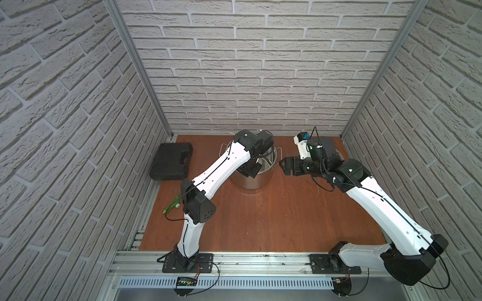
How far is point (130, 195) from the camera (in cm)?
85.4
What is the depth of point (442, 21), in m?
0.631
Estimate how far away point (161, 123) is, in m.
1.152
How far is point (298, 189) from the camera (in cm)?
98.0
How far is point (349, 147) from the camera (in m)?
1.214
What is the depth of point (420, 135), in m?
0.707
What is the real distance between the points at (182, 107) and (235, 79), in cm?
38.2
